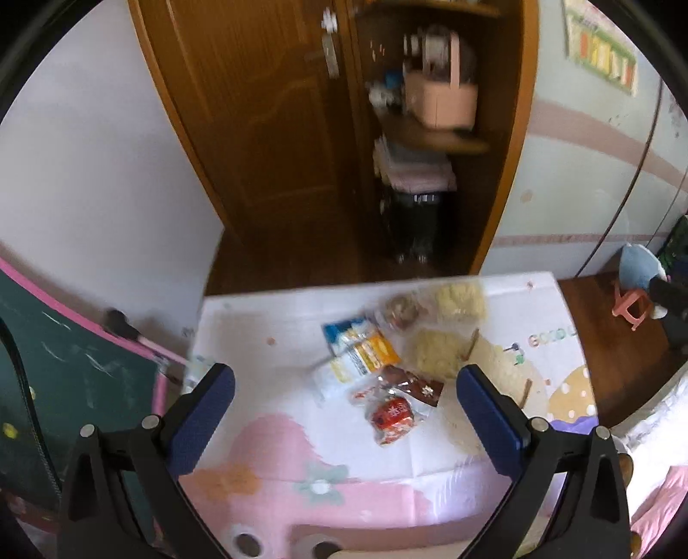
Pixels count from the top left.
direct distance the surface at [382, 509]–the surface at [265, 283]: 118.1 centimetres
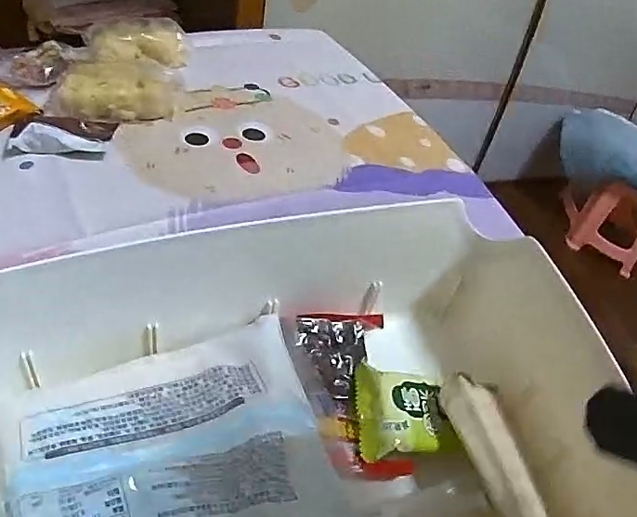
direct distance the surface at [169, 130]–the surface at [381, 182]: 16.3 centimetres
